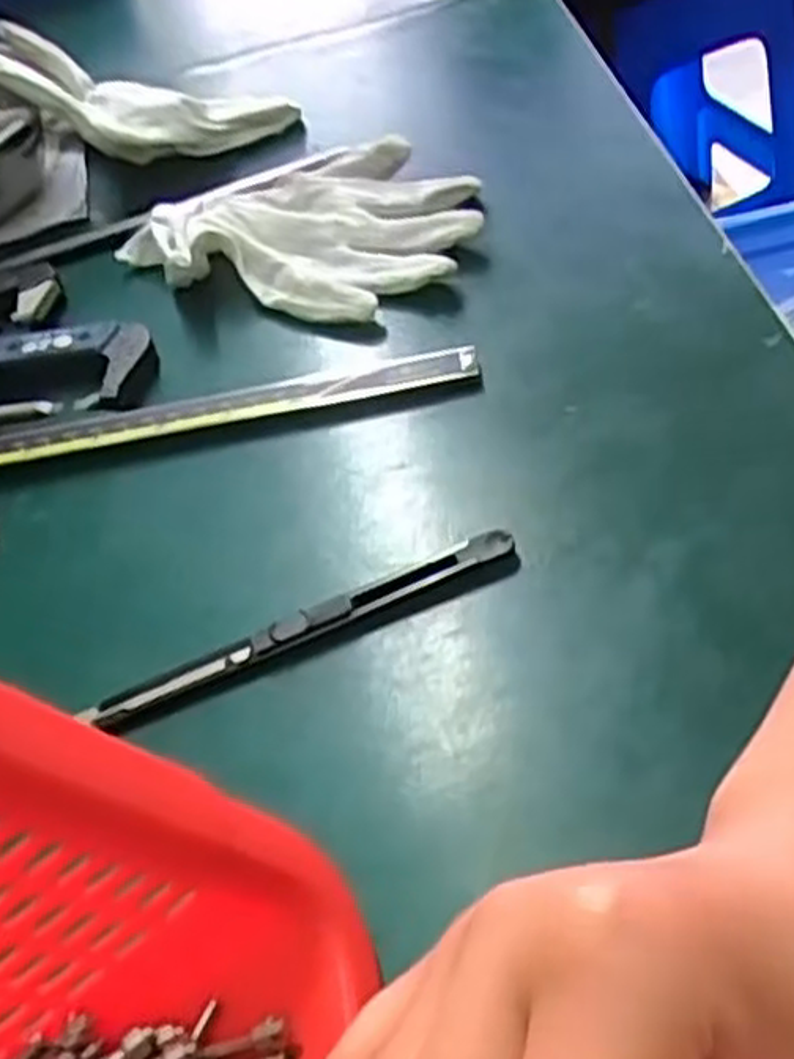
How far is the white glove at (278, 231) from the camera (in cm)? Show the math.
Edges: (166, 282), (480, 185)
Physical span ≈ 14.4 cm
Span in pixels = √((480 - 166)² + (282 - 185)²) = 329 px
Focal length ≈ 1070 px
Distance from the camera = focal length · physical span / span in pixels = 1070 · 14.4 / 329 = 46.8 cm
